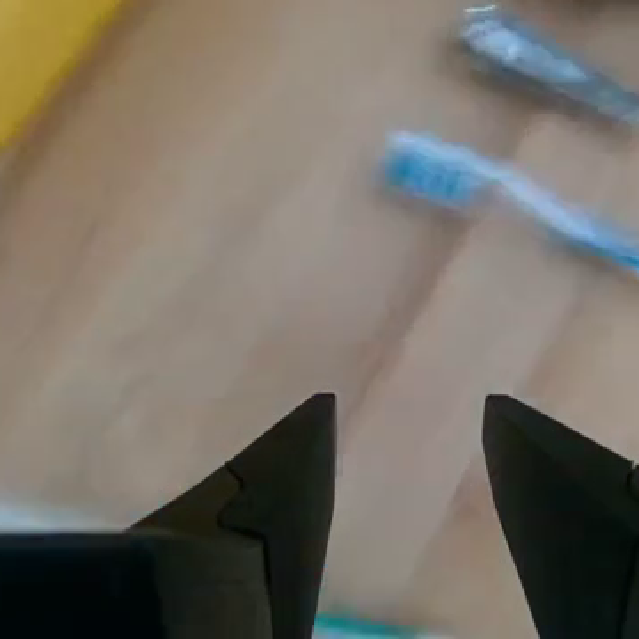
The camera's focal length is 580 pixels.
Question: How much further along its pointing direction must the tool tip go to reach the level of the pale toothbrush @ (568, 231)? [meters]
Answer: 0.117 m

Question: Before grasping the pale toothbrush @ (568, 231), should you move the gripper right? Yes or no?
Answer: yes

